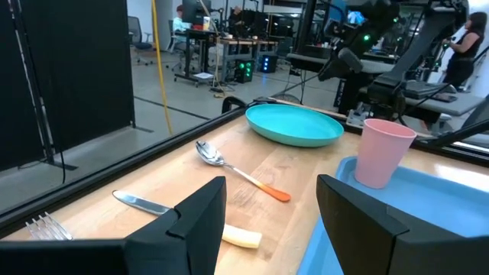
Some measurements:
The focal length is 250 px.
Q1. Give the horizontal offset in the image from the fingertips to the cup @ [387, 137]. [cm]
A1. right 21.6 centimetres

Q2. Give the horizontal offset in the image from the fingertips to the orange-handled spoon @ [209, 153]. [cm]
A2. left 7.8 centimetres

Q3. Give the horizontal offset in the image from the fingertips to the silver fork. [cm]
A3. left 22.5 centimetres

Q4. would 7.2 centimetres of forward travel leave the gripper short of the silver fork
A4. yes

Q5. How far is the orange-handled spoon @ [209, 153] in front of your fingers, counting only the gripper's forward direction (cm)?
A5. about 31.8 centimetres

Q6. How far is the cup @ [387, 137] in front of your fingers, counting only the gripper's forward direction (cm)?
A6. about 27.8 centimetres

